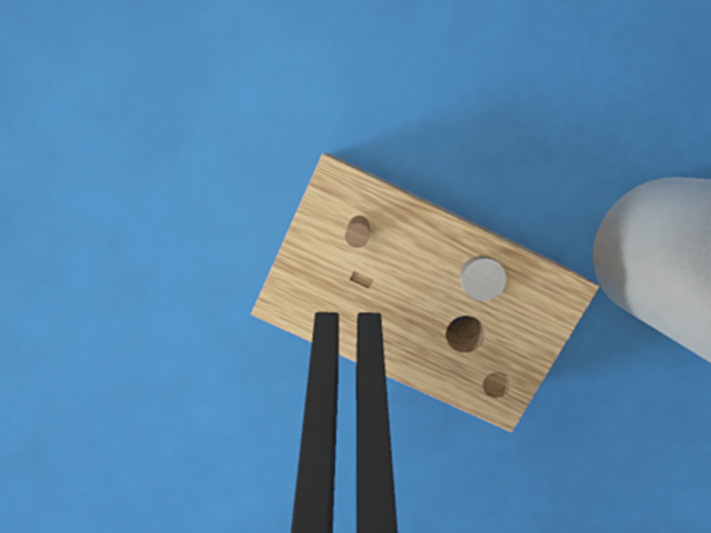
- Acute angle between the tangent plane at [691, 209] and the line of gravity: 0 degrees
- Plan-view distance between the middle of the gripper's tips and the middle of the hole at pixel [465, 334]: 0.06 m
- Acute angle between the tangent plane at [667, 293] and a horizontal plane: 90 degrees
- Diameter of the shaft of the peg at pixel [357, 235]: 0.01 m
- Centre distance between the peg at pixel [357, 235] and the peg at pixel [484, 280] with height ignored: 0.06 m
